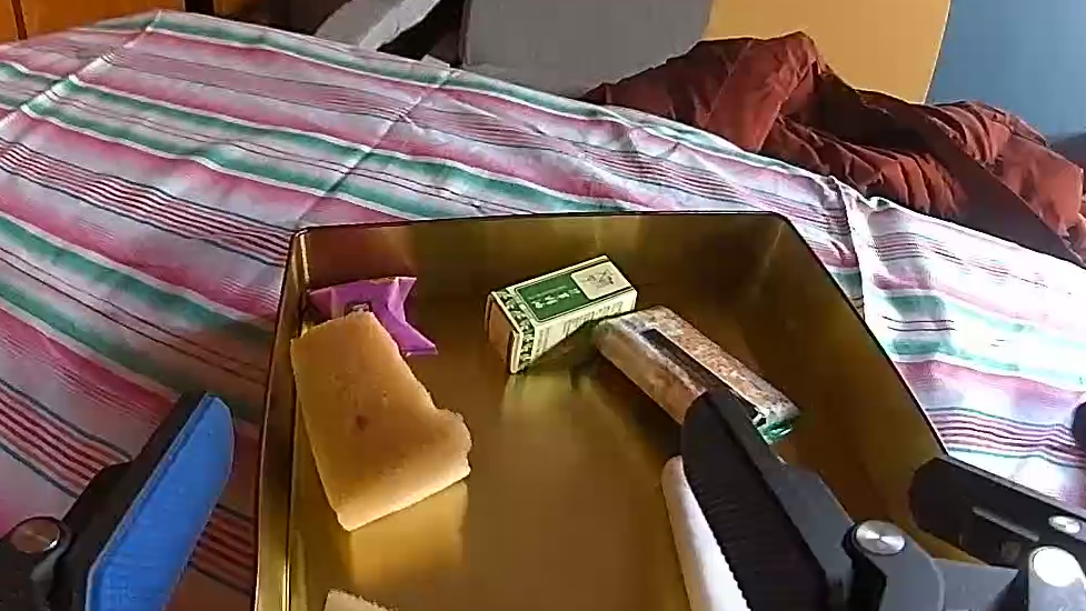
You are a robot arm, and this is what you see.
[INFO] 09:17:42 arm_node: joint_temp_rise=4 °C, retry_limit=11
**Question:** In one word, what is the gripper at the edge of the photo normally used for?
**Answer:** Grasping

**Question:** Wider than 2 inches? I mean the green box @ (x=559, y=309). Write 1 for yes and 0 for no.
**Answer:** 0

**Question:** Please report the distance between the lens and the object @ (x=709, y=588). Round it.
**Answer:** approx. 8 inches

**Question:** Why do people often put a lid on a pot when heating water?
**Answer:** A lid keeps the heat in, so the water boils sooner.

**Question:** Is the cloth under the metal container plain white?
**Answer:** No, it's striped.

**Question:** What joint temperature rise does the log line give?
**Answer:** The joint temperature rise is 4 °C.

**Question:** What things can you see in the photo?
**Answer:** Gold tray, small green and white box, tan block, purple wrapper, wrapped bar, white object, striped cloth, reddish-brown fabric, gripper jaws

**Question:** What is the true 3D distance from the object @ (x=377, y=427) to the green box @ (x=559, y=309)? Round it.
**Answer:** approx. 5 inches

